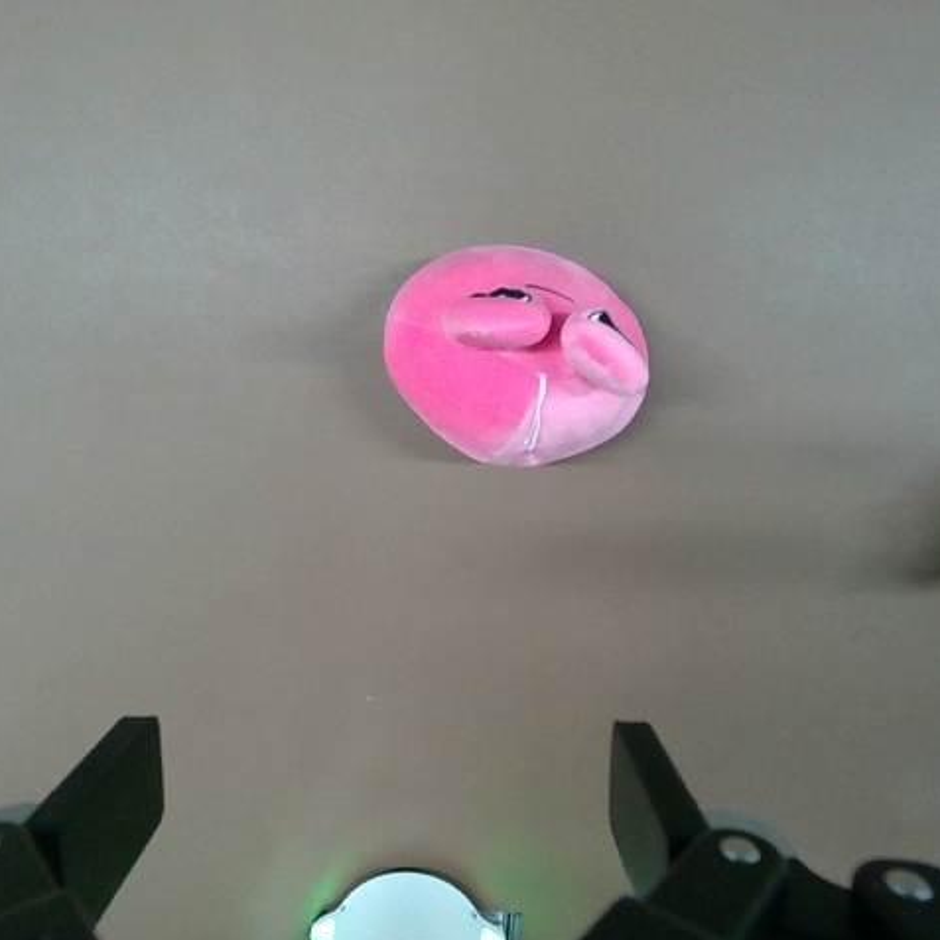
Right or left: which way to slide the gripper toward the pink toy at (515,353)?

Right.

How much further along its pointing direction must the tool tip go to reach the level of the pink toy at (515,353)?

31.4 centimeters.

